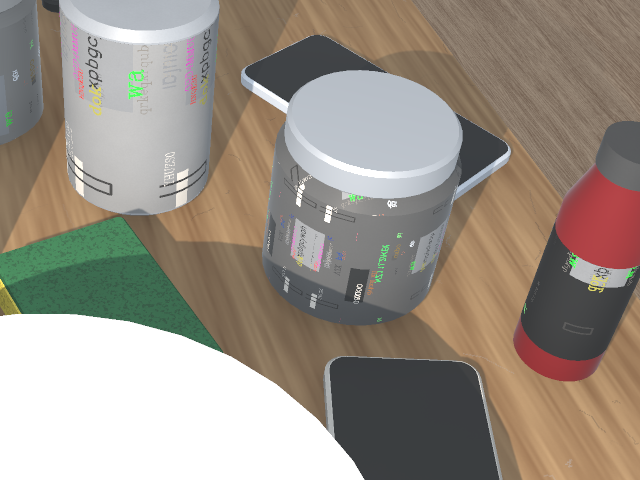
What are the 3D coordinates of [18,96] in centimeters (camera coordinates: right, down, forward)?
(-15.8, -7.5, 54.7)

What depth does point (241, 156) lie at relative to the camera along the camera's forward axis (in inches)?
22.97

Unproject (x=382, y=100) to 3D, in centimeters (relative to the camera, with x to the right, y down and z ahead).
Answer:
(2.8, -6.3, 47.3)

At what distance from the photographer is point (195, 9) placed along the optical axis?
1.581 ft

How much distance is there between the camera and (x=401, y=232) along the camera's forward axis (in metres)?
0.454

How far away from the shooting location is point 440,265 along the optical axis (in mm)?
538

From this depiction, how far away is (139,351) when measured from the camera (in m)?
0.333

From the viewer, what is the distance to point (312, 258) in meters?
0.470

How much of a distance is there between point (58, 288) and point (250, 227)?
12.0 cm

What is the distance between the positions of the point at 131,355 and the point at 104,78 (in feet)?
0.604

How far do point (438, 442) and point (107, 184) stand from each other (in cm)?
20.7

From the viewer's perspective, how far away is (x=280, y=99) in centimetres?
61.5

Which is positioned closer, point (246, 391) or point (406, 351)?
point (246, 391)

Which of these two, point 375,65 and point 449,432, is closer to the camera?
point 449,432

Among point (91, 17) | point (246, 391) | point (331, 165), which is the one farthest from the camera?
point (91, 17)

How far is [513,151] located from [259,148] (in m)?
0.152

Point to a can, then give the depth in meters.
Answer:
(138, 100), 0.484 meters

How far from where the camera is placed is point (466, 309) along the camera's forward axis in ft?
1.695
